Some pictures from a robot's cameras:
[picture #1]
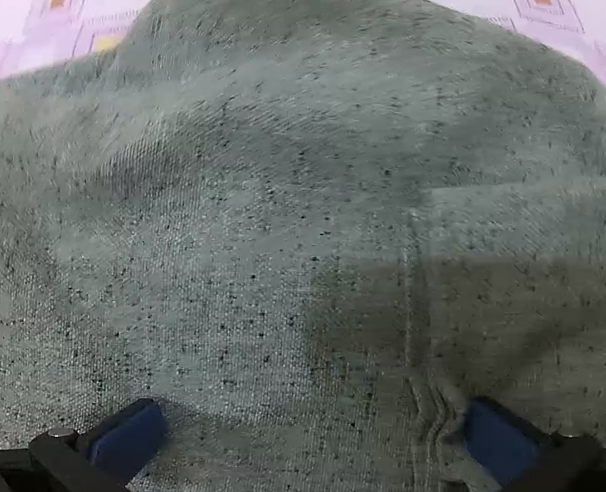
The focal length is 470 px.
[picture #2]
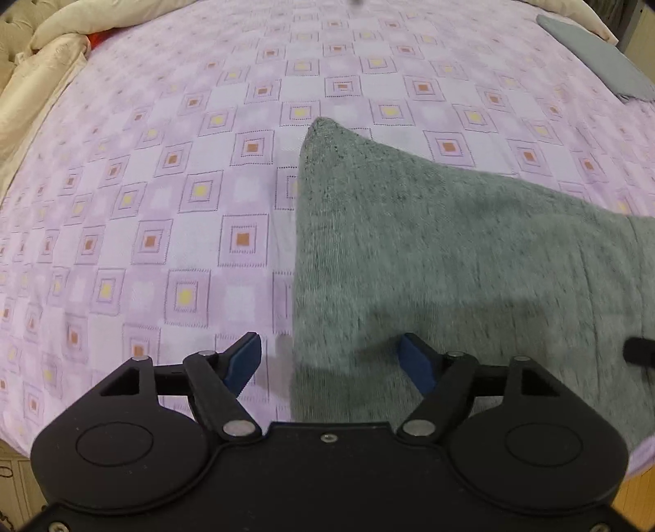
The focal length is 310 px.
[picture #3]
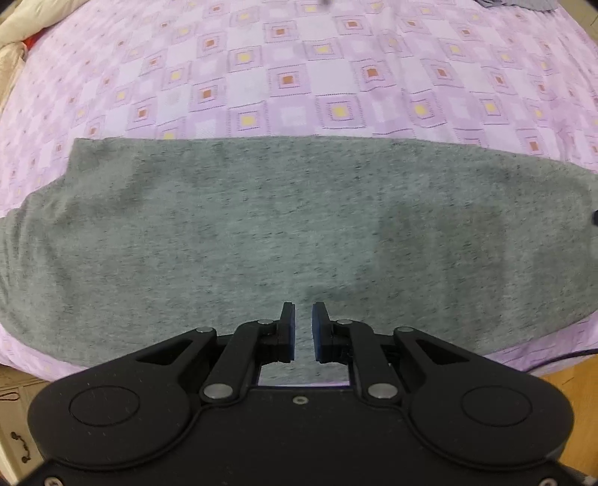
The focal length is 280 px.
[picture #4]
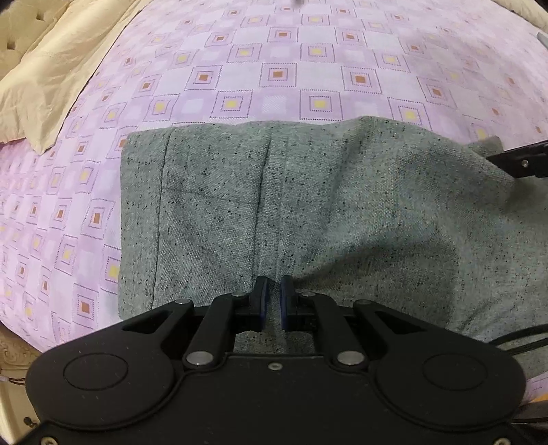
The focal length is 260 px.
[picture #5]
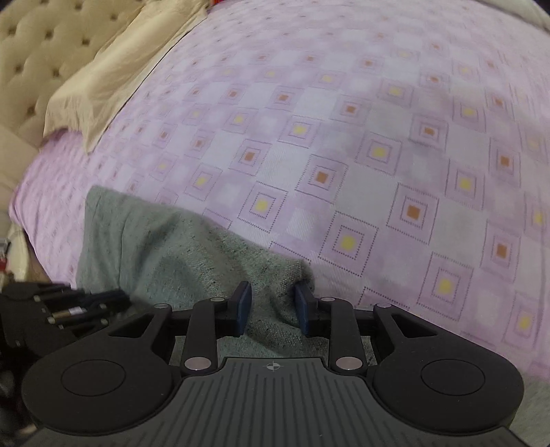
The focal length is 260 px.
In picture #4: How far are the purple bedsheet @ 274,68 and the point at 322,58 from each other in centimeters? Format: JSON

{"answer_cm": 5.7}

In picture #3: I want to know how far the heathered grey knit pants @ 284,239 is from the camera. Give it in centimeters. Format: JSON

{"answer_cm": 18.6}

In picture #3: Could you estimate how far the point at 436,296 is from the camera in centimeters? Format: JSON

{"answer_cm": 17.2}

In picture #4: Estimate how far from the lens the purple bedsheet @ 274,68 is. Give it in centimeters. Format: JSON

{"answer_cm": 24.0}

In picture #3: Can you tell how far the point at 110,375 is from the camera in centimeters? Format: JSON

{"answer_cm": 5.8}

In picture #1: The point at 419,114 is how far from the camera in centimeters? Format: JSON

{"answer_cm": 14.8}

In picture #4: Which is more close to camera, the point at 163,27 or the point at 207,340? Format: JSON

{"answer": "point at 207,340"}

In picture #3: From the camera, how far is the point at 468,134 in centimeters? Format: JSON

{"answer_cm": 19.7}

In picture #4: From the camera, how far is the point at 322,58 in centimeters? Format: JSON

{"answer_cm": 24.0}

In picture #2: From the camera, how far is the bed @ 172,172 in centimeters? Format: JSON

{"answer_cm": 22.7}

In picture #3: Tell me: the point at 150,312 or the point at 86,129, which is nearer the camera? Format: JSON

{"answer": "point at 150,312"}

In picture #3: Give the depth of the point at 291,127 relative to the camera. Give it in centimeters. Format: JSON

{"answer_cm": 21.0}

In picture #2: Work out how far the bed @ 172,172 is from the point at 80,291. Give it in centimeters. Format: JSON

{"answer_cm": 12.8}

